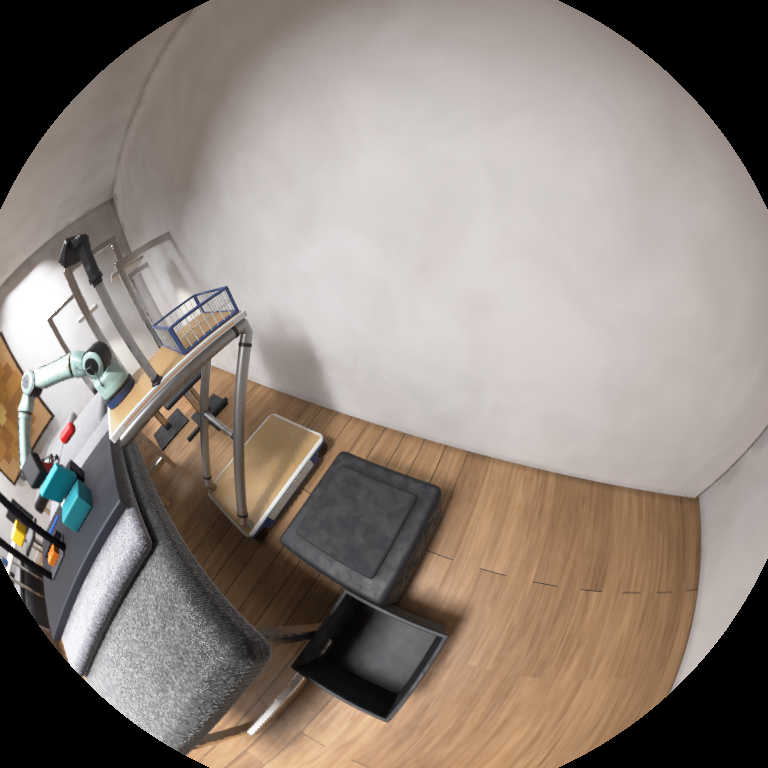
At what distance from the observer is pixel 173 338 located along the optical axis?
639mm

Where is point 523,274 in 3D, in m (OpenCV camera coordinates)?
(0.397, -0.311, 0.601)

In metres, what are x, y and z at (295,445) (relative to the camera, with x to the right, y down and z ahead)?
(-0.516, 0.358, 1.392)

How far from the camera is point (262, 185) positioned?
740 mm

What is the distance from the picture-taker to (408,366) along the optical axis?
109.5cm

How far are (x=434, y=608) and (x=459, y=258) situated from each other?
1.32 metres

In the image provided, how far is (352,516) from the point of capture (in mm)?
848

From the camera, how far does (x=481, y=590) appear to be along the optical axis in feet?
2.53

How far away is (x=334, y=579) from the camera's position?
0.70 m

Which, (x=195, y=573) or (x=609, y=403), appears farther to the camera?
(x=609, y=403)

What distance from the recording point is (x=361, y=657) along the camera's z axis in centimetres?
60.5

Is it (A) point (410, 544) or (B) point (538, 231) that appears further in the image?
(A) point (410, 544)

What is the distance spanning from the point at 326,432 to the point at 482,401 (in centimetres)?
101.9

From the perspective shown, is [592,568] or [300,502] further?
[300,502]

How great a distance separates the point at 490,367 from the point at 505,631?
3.666 ft

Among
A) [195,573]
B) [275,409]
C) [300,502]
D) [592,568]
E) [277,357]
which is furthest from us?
[275,409]

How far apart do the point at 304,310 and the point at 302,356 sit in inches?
14.51

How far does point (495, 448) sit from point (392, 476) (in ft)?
1.88

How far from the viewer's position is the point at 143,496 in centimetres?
53.3

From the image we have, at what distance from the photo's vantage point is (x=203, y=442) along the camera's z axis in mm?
1142

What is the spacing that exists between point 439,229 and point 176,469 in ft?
7.98

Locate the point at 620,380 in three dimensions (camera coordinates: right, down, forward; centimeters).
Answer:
(81.4, -1.2, 60.6)

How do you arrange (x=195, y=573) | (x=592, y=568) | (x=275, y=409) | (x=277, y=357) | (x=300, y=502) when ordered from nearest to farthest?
(x=195, y=573) → (x=592, y=568) → (x=300, y=502) → (x=277, y=357) → (x=275, y=409)
